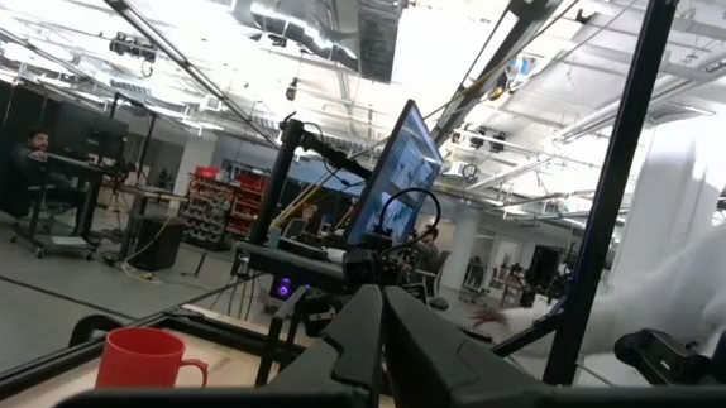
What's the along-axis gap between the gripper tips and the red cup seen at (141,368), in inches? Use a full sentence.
The forward distance from the fingertips along the approach axis to the red cup seen at (141,368) is 11.0 in.
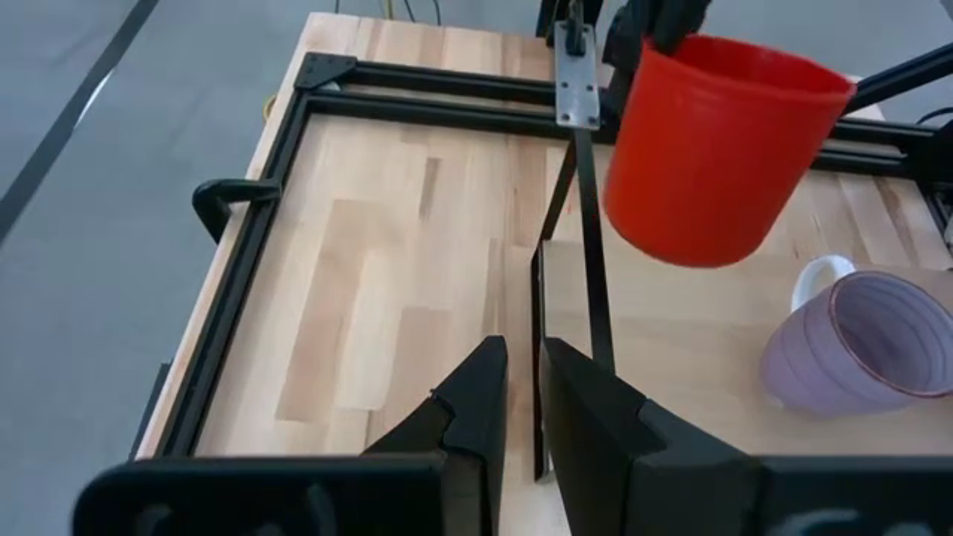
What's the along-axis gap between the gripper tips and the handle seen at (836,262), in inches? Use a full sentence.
The forward distance from the fingertips along the approach axis to the handle seen at (836,262) is 10.0 in.
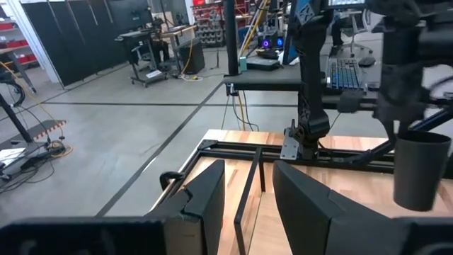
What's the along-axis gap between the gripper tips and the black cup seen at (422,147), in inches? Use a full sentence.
The forward distance from the fingertips along the approach axis to the black cup seen at (422,147) is 8.8 in.
